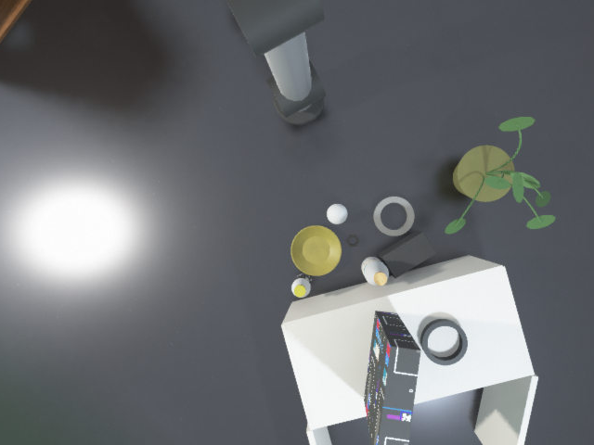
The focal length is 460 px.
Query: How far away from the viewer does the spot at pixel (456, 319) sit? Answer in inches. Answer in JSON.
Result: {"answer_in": 40}
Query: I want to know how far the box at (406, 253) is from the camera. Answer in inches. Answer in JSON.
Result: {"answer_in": 47}
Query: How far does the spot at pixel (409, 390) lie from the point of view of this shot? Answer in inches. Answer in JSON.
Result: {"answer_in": 30}
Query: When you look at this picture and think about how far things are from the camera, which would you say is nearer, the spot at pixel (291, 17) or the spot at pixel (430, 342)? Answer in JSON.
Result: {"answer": "spot at pixel (291, 17)"}
